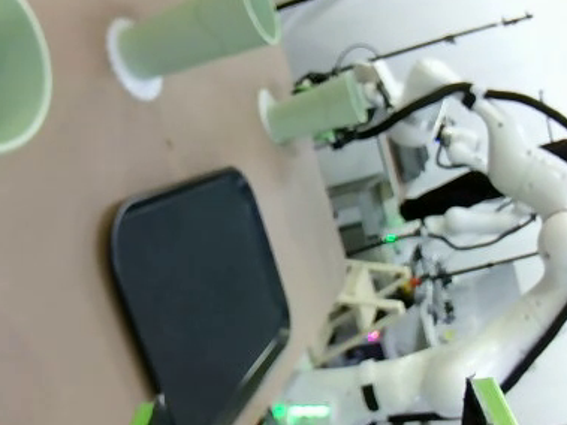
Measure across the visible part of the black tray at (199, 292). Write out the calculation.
Physical size ≈ 26.4 cm
Edge pixels: (167, 188), (240, 412)
Size in pixels = √((240 - 167)² + (412 - 188)²) = 236 px
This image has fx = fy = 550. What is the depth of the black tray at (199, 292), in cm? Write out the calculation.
Distance from the camera = focal length · physical size / size in pixels = 550 · 26.4 / 236 = 61.5 cm
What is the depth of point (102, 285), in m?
0.458
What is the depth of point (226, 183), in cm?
72.7
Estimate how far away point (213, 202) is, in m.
0.685
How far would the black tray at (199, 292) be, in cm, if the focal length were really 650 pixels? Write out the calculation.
Distance from the camera = focal length · physical size / size in pixels = 650 · 26.4 / 236 = 72.7 cm
